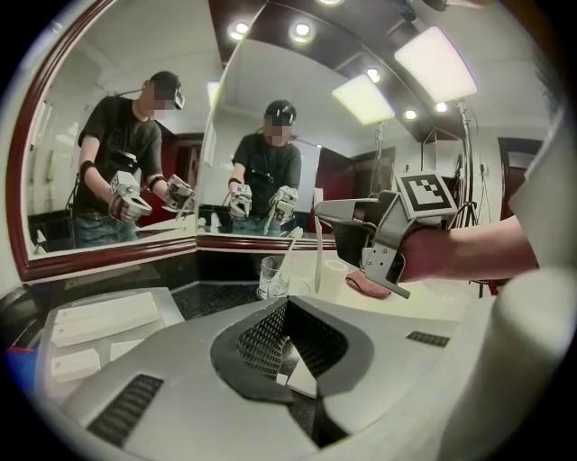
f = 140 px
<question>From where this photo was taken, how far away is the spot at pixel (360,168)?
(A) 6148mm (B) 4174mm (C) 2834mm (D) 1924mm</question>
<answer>(D) 1924mm</answer>
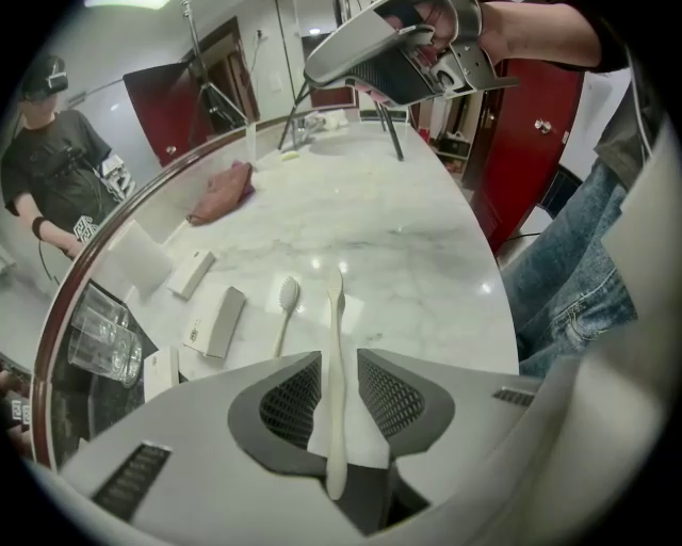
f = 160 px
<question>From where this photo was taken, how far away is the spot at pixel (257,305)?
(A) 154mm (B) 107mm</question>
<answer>(A) 154mm</answer>
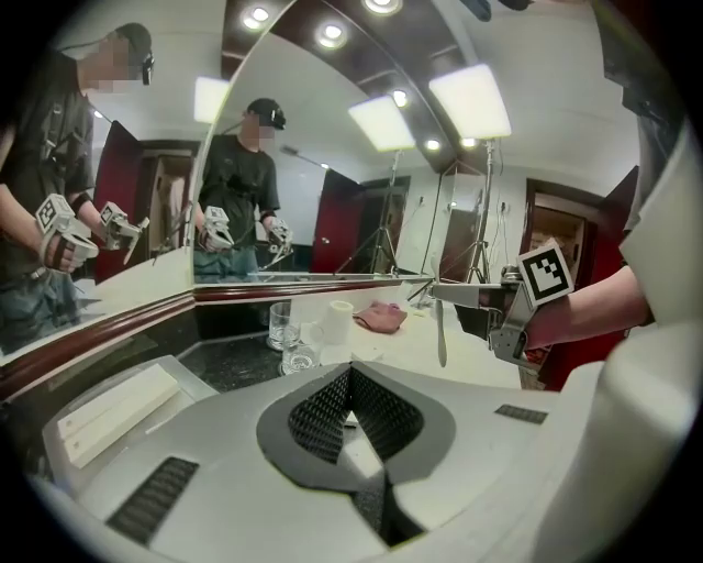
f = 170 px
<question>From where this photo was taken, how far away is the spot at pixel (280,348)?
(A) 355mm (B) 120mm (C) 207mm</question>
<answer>(A) 355mm</answer>
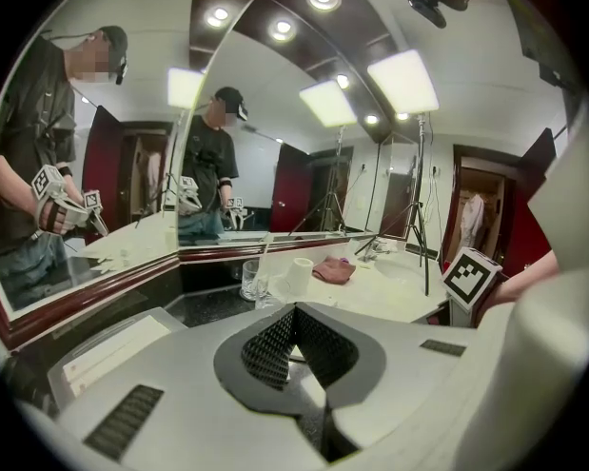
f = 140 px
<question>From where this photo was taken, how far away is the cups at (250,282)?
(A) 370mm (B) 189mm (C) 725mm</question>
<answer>(A) 370mm</answer>
